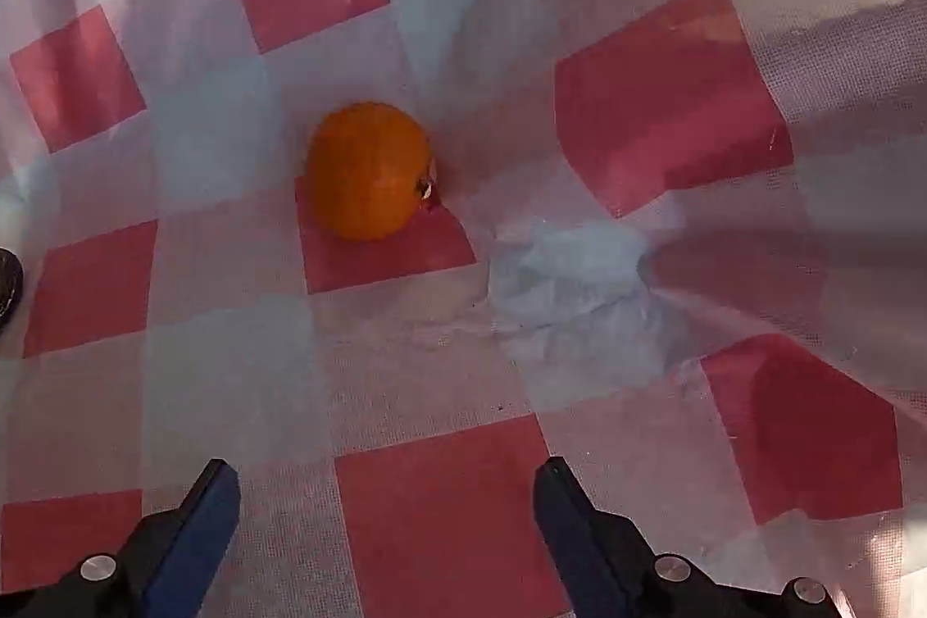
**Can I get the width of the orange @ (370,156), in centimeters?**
3.9

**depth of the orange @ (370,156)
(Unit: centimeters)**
14.3

